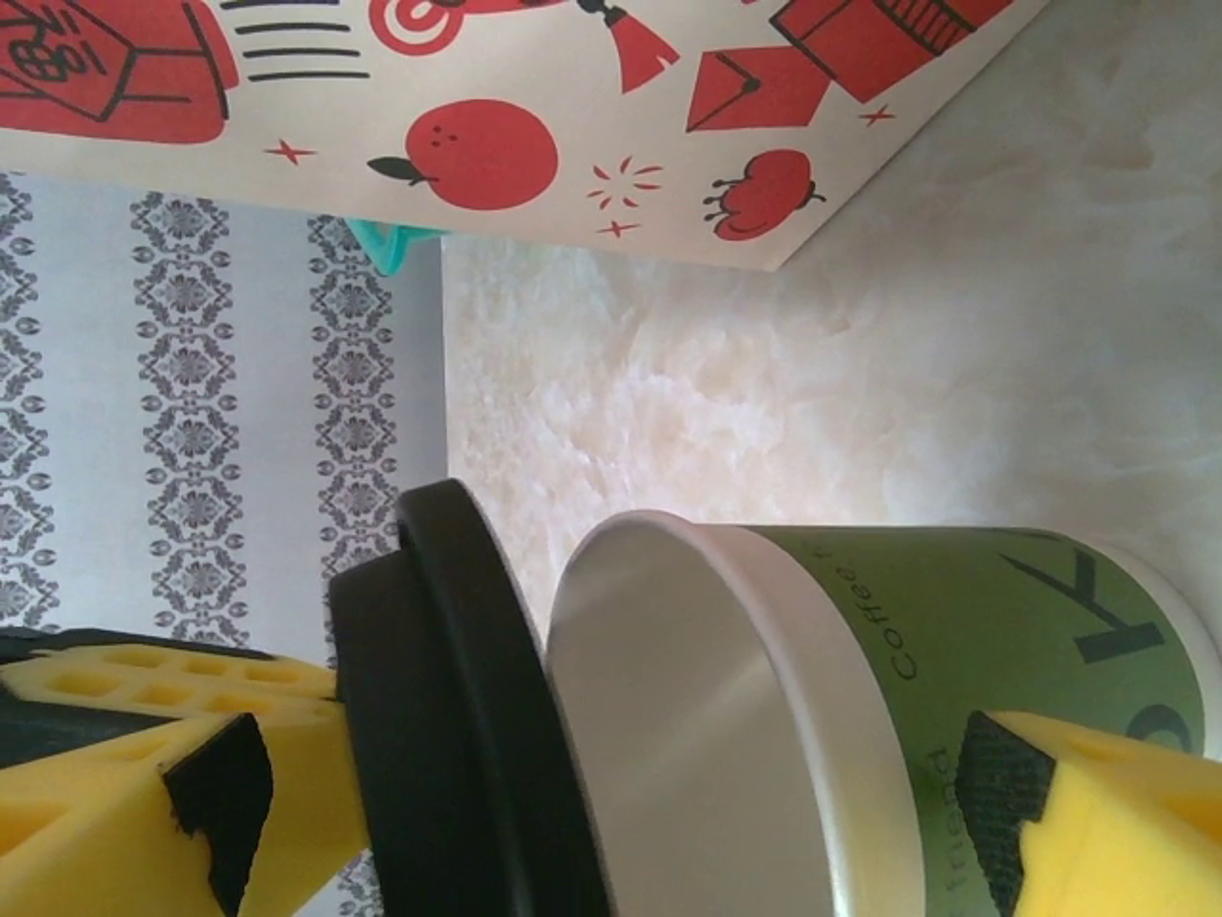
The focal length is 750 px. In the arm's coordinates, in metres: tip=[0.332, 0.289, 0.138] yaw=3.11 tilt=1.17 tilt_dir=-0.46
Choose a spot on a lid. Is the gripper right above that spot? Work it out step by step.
Lid: pixel (478, 820)
Going straight down, the gripper lands at: (1157, 633)
Error right in the image: about 0.013 m (as if seen from straight overhead; perspective puts the point's pixel left of the landing spot)
Error up in the image: about 0.001 m
Image right, in the arm's axes = (cos(yaw), sin(yaw)) = (cos(3.11), sin(3.11)) = (-1.000, 0.032)
Image up, in the arm's axes = (-sin(yaw), cos(yaw)) = (-0.032, -1.000)
Move = error right * image right + error up * image up = 0.013 * (-1.000, 0.032) + 0.001 * (-0.032, -1.000) = (-0.013, -0.001) m
Goal = tip + move = (0.332, 0.289) + (-0.013, -0.001) = (0.319, 0.288) m
Length of the move = sqrt((-0.013)^2 + (-0.001)^2) = 0.013 m
Lined up (within 0.02 m)? 0.013 < 0.02, so yes
